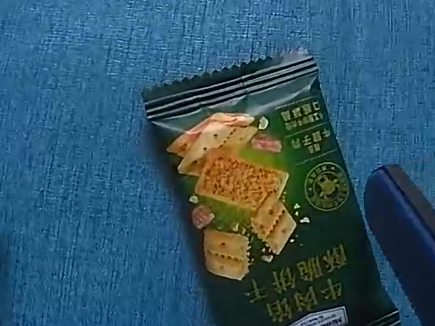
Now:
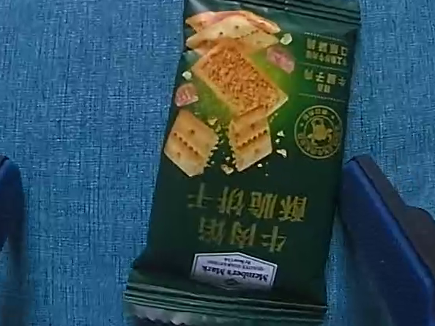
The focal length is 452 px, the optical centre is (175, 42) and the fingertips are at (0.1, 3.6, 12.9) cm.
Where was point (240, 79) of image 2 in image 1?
[241, 180]
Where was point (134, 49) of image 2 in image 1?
[122, 132]
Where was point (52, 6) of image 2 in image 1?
[47, 75]
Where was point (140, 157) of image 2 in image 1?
[116, 235]
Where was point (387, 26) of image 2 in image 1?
[372, 136]
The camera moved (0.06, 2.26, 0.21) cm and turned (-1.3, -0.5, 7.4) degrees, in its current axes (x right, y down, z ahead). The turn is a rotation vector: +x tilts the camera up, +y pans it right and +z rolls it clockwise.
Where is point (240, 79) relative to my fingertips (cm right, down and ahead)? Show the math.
Same point in image 1: (241, 180)
Lens distortion: small
Corrected for the turn = (241, 180) rotated by (1.3, 0.5, -7.4) degrees = (261, 159)
Disparity in y = 159 - 79 = 80 px
Pixels from centre = 159 - 42 = 117 px
Depth = (focal length · move down - pixels from centre · move ahead) / disparity = (452 · 2.26 - 117 · 0.21) / 80 = (1021.52 - 24.57) / 80 = 996.95 / 80 = 12.5 cm
Right of the camera = (x - centre x) · depth / focal length = (240 - 175) · 12.5 / 452 = 1.8 cm
Down from the camera = (y - centre y) · depth / focal length = (79 - 42) · 12.5 / 452 = 1.0 cm
Offset = (right, down, depth) - fingertips = (1.8, 1.0, 12.5) - (0.1, 3.6, 12.9) = (1.7, -2.6, -0.4) cm
Between the fingers? no
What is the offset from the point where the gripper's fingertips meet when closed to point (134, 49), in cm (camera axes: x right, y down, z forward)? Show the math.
Same point in image 1: (122, 132)
Lens distortion: small
Corrected for the turn = (122, 132) rotated by (1.3, 0.5, -7.4) degrees = (138, 127)
Disparity in y = 127 - 49 = 78 px
Pixels from centre = 127 - 42 = 85 px
Depth = (focal length · move down - pixels from centre · move ahead) / disparity = (452 · 2.26 - 85 · 0.21) / 78 = (1021.52 - 17.85) / 78 = 1003.67 / 78 = 12.9 cm
Right of the camera = (x - centre x) · depth / focal length = (134 - 175) · 12.9 / 452 = -1.2 cm
Down from the camera = (y - centre y) · depth / focal length = (49 - 42) · 12.9 / 452 = 0.2 cm
Offset = (right, down, depth) - fingertips = (-1.2, 0.2, 12.9) - (0.1, 3.6, 12.9) = (-1.3, -3.4, 0.0) cm
Between the fingers? no
